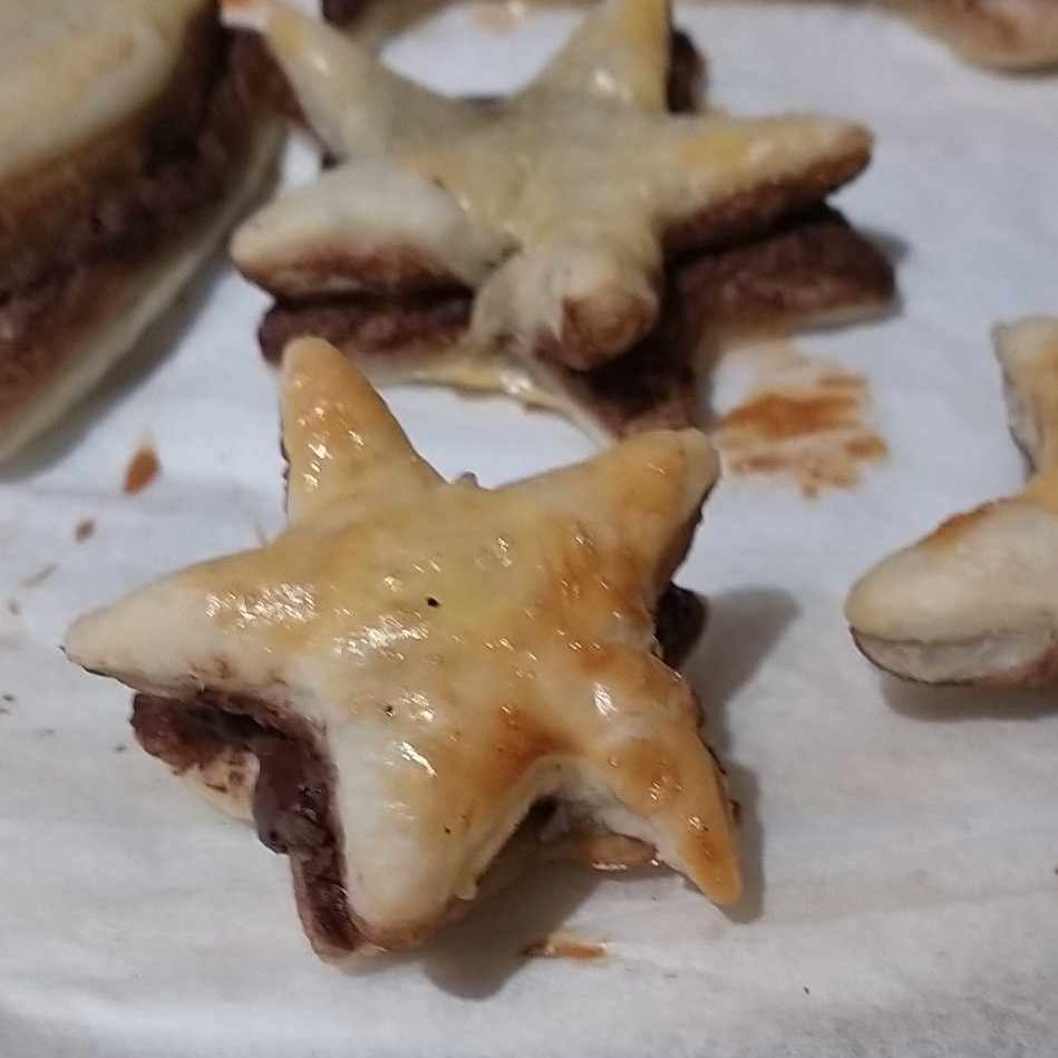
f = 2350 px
the star-shaped pastry at (428, 663)–the spot at (693, 903) distance: 40mm
further back: the spot at (303, 806) or the spot at (202, 267): The spot at (202, 267)
the spot at (693, 903)/the spot at (1016, 52) farther from lens: The spot at (1016, 52)
estimated depth of the star-shaped pastry at (428, 663): 240mm
est. distance the spot at (202, 267) to the spot at (303, 806): 104mm
